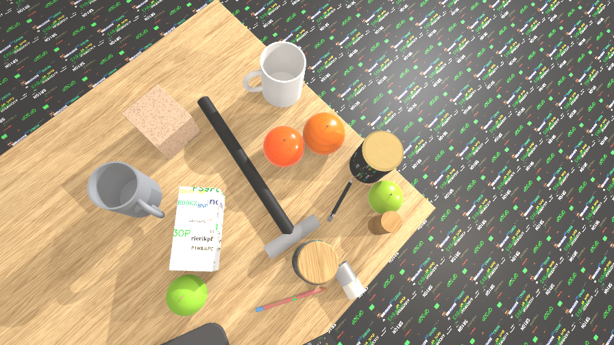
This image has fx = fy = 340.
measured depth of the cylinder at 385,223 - 23.0 inches
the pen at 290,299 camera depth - 24.2 inches
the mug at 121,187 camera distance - 24.8 inches
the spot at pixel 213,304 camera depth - 23.9 inches
